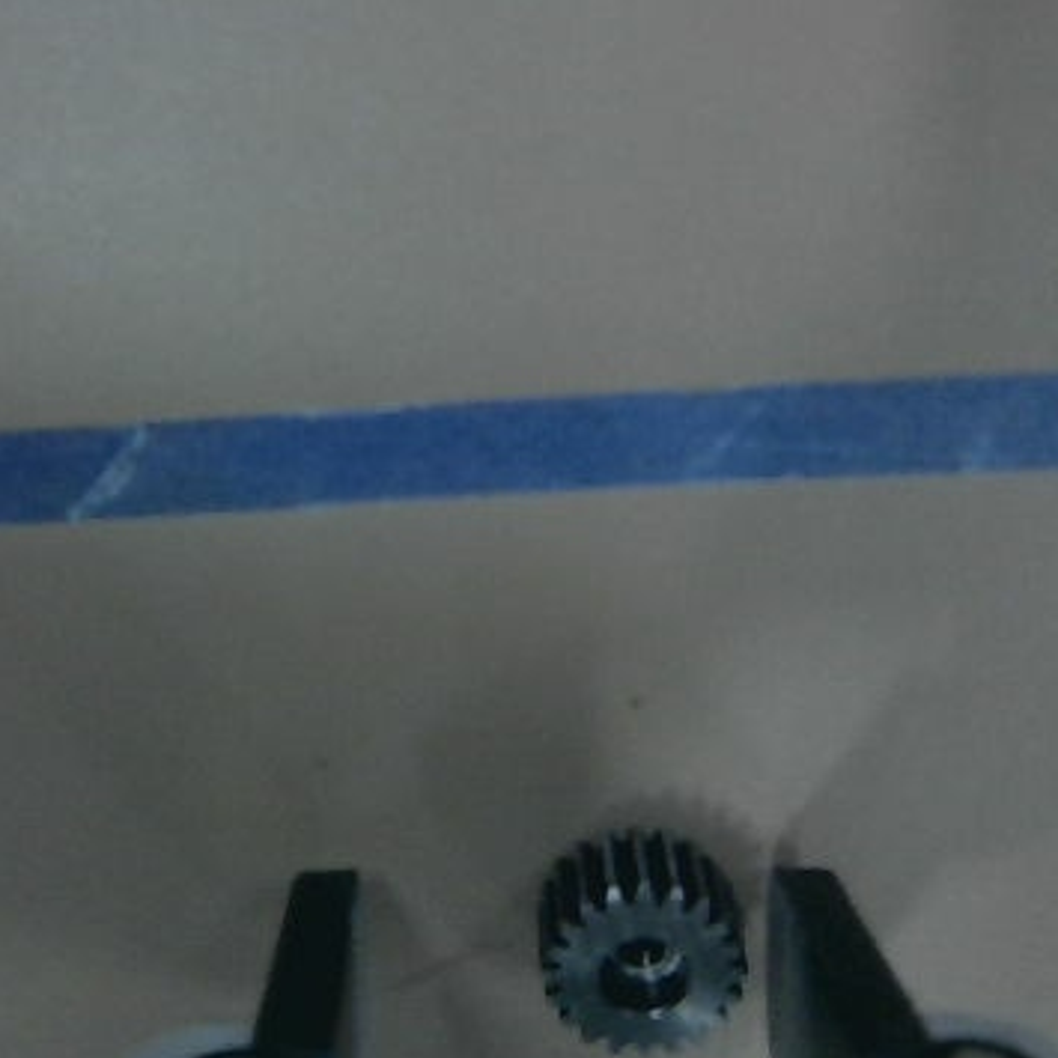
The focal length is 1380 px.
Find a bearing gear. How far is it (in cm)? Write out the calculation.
Pixel: (645, 946)
Opposite edges: (642, 830), (642, 1050)
Size in pixels = 1050 - 830 = 220 px
Real size ≈ 2.4 cm
Distance from the camera = focal length × real size / size in pixels = 1380 × 2.4 / 220 = 15.1 cm
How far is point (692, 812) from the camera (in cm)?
15.2
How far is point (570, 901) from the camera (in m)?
0.150
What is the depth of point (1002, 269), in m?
0.133
